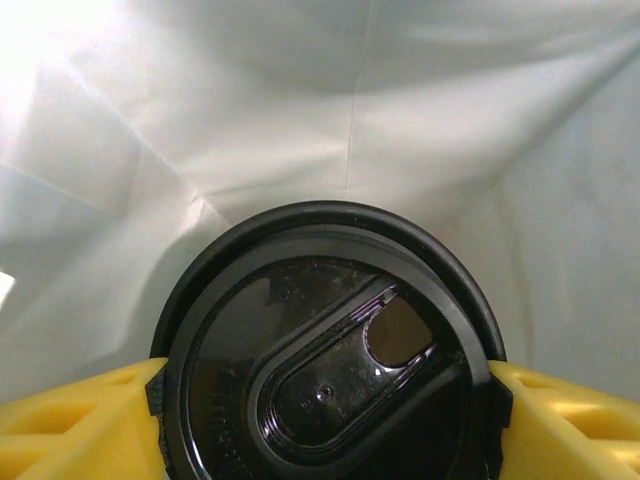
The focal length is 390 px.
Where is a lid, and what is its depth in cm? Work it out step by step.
Pixel: (330, 349)
Edge pixels: (154, 340), (500, 340)
Span in pixels = 500 - 154 = 346 px
Real span: about 8.1 cm
Distance from the camera = focal length * real span / span in pixels = 390 * 8.1 / 346 = 9.1 cm
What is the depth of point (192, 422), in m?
0.084
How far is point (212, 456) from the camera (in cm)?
8.4
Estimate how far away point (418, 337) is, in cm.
8.6
